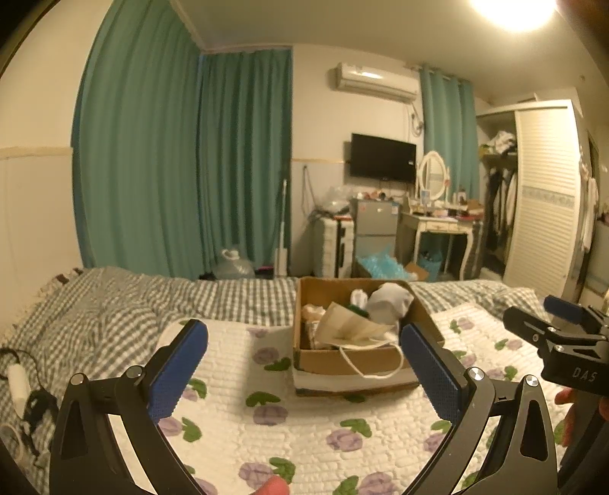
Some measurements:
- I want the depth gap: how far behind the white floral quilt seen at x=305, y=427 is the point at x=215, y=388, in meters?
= 0.05
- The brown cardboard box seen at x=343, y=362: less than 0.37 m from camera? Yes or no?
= yes
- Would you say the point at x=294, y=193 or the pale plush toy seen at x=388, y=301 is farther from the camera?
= point at x=294, y=193
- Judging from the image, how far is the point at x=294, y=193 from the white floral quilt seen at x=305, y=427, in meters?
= 2.11
